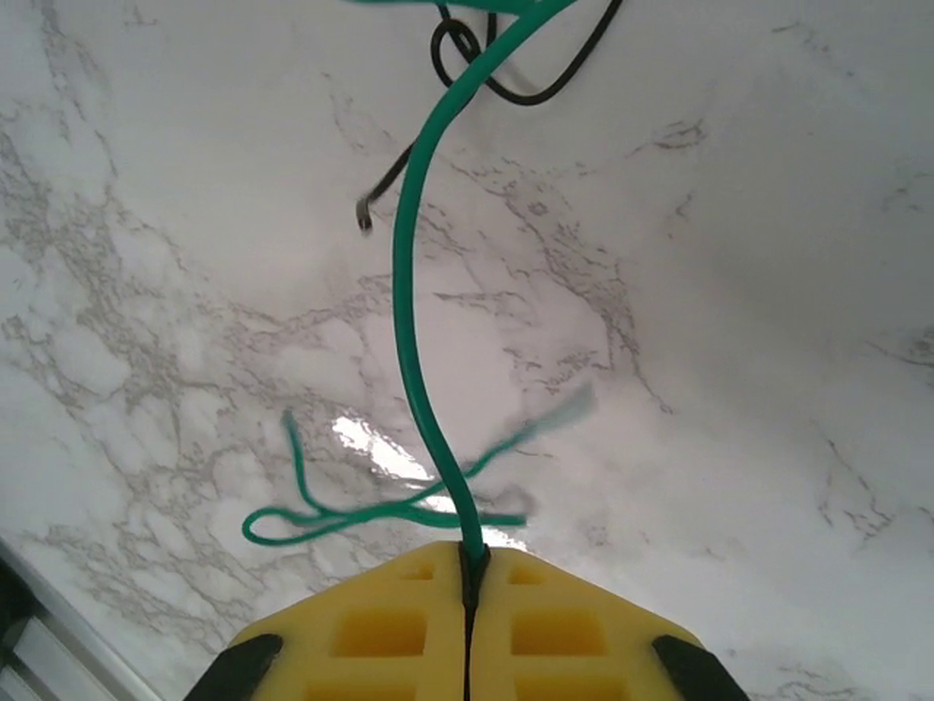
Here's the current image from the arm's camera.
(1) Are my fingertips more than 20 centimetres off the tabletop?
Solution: No
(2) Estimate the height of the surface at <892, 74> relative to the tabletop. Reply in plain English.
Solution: Its height is 0.0 centimetres.
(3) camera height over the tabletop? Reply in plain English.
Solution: The camera is at 17.5 centimetres.
